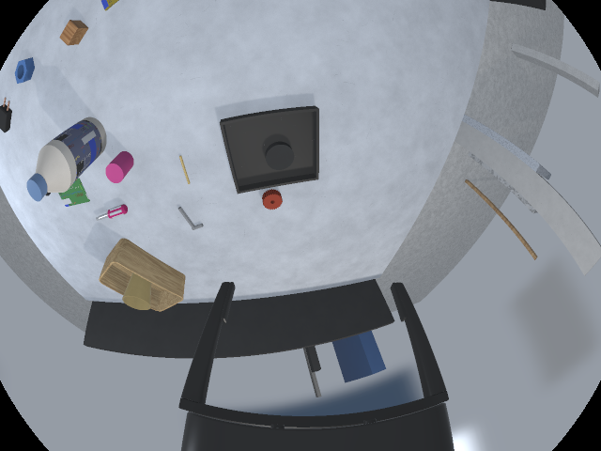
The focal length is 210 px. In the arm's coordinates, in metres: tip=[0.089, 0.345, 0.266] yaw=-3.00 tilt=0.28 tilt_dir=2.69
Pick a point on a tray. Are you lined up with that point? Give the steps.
Tray: at (265, 133)
Where the gripper would land: (272, 147)
Gap right in the image ≈ -0.008 m
Gap up in the image ≈ 0.017 m
Image right, in the arm's axes = (cos(yaw), sin(yaw)) = (cos(-3.00), sin(-3.00)) = (-0.990, -0.141)
Image up, in the arm's axes = (-sin(yaw), cos(yaw)) = (0.141, -0.990)
Move = gap right * image right + gap up * image up = -0.008 * (-0.990, -0.141) + 0.017 * (0.141, -0.990) = (0.010, -0.016) m
New position = tip + move = (0.089, 0.345) + (0.010, -0.016) = (0.099, 0.329) m
Length of the move = sqrt(0.010^2 + (-0.016)^2) = 0.019 m
Lined up (within 0.02 m)? 0.019 < 0.02, so yes
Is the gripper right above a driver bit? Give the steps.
Driver bit: at (184, 169)
Where the gripper would land: (272, 147)
Gap right in the image ≈ -0.137 m
Gap up in the image ≈ -0.018 m
Image right, in the arm's axes = (cos(yaw), sin(yaw)) = (cos(-3.00), sin(-3.00)) = (-0.990, -0.141)
Image up, in the arm's axes = (-sin(yaw), cos(yaw)) = (0.141, -0.990)
Move = gap right * image right + gap up * image up = -0.137 * (-0.990, -0.141) + (-0.018) * (0.141, -0.990) = (0.133, 0.037) m
New position = tip + move = (0.089, 0.345) + (0.133, 0.037) = (0.222, 0.382) m
Length of the move = sqrt(0.133^2 + 0.037^2) = 0.138 m
Lined up (within 0.02 m)? 0.138 >= 0.02, so no
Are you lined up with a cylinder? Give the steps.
Cylinder: at (119, 167)
Where the gripper would land: (272, 147)
Gap right in the image ≈ -0.221 m
Gap up in the image ≈ 0.028 m, after correcting for the viewing angle (in raw pixels, the point is below the landing spot)
Image right, in the arm's axes = (cos(yaw), sin(yaw)) = (cos(-3.00), sin(-3.00)) = (-0.990, -0.141)
Image up, in the arm's axes = (-sin(yaw), cos(yaw)) = (0.141, -0.990)
Move = gap right * image right + gap up * image up = -0.221 * (-0.990, -0.141) + 0.028 * (0.141, -0.990) = (0.223, 0.003) m
New position = tip + move = (0.089, 0.345) + (0.223, 0.003) = (0.312, 0.348) m
Length of the move = sqrt(0.223^2 + 0.003^2) = 0.223 m
Lined up (within 0.02 m)? 0.223 >= 0.02, so no
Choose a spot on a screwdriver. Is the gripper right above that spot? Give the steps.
Screwdriver: at (114, 212)
Where the gripper would land: (272, 147)
Gap right in the image ≈ -0.299 m
Gap up in the image ≈ -0.057 m
Image right, in the arm's axes = (cos(yaw), sin(yaw)) = (cos(-3.00), sin(-3.00)) = (-0.990, -0.141)
Image up, in the arm's axes = (-sin(yaw), cos(yaw)) = (0.141, -0.990)
Move = gap right * image right + gap up * image up = -0.299 * (-0.990, -0.141) + (-0.057) * (0.141, -0.990) = (0.288, 0.099) m
New position = tip + move = (0.089, 0.345) + (0.288, 0.099) = (0.377, 0.444) m
Length of the move = sqrt(0.288^2 + 0.099^2) = 0.305 m
Lined up (within 0.02 m)? 0.305 >= 0.02, so no
